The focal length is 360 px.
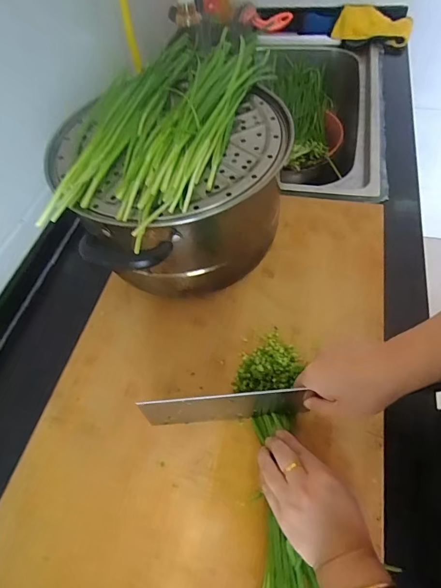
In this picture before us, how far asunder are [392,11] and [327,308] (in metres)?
0.877

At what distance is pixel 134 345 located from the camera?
0.474 meters

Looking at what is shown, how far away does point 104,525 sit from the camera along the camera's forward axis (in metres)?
0.361

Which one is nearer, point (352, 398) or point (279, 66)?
point (352, 398)

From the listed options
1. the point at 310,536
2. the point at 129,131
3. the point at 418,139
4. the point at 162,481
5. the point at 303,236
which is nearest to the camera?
the point at 310,536

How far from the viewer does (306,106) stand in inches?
35.41

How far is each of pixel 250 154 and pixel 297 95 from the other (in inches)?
25.25

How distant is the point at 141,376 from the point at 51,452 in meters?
0.126

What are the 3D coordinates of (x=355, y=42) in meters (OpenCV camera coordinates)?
(0.328, -0.614, 0.890)

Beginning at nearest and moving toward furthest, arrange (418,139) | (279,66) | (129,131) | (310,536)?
(310,536), (129,131), (279,66), (418,139)

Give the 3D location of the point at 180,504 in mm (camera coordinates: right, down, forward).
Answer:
(-41, 213, 371)

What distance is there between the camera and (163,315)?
1.614 ft

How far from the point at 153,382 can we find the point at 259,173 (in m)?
0.272

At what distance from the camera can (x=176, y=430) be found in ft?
1.349

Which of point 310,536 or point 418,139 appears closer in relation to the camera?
point 310,536

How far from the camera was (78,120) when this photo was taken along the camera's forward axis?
471 millimetres

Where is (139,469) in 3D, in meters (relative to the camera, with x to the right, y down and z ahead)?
(-0.086, 0.188, 0.390)

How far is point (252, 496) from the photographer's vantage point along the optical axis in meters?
0.365

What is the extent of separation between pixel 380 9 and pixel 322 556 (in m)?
1.159

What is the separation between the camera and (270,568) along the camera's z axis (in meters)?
0.322

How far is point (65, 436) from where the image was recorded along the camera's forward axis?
0.414 metres

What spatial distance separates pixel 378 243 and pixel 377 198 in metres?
0.098

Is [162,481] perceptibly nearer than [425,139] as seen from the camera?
Yes
